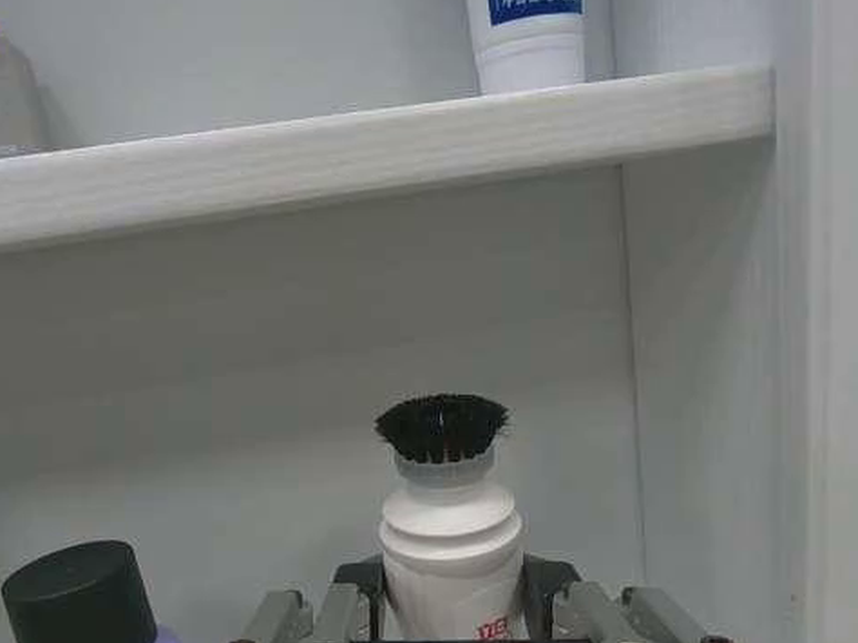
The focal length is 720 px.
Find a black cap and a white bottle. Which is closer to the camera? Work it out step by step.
Black cap: at (78, 604), depth ≈ 18.5 cm
White bottle: at (525, 15), depth ≈ 20.8 cm
Depths: 18.5 < 20.8
Closer to the camera: black cap
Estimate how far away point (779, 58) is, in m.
0.166
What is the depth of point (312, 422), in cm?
27.4
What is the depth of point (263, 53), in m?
0.235
